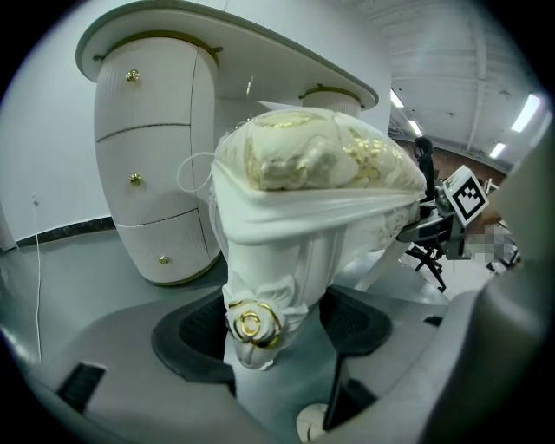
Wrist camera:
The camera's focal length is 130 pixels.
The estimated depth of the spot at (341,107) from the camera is 478 mm.
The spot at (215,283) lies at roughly 404 mm from the camera.
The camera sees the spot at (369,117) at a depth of 1080 mm.
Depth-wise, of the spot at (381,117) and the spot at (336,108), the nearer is the spot at (336,108).
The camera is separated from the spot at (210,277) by 434 mm.
